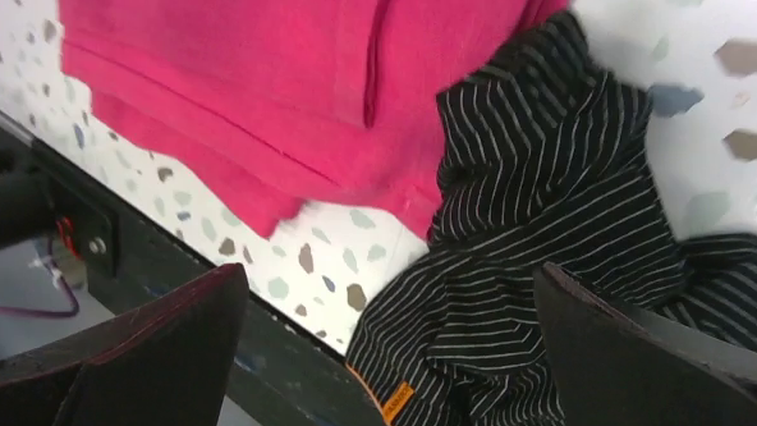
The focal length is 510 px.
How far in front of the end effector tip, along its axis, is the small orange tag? 1.2 cm
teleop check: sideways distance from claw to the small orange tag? 0.1 cm to the right
